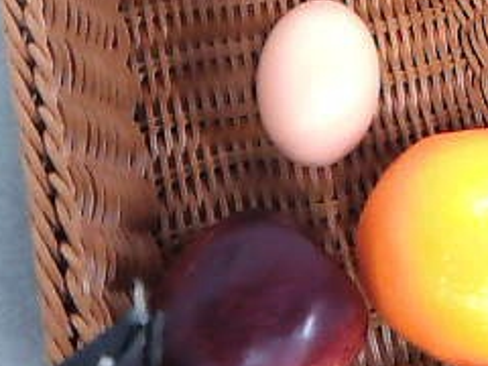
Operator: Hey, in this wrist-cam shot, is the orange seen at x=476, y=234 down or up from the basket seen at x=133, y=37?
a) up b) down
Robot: b
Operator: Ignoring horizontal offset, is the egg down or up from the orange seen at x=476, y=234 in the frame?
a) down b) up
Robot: b
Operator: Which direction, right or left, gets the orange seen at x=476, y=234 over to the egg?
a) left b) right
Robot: a
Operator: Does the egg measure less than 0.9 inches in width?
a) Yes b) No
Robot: b
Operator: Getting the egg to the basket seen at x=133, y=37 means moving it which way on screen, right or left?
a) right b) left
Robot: b
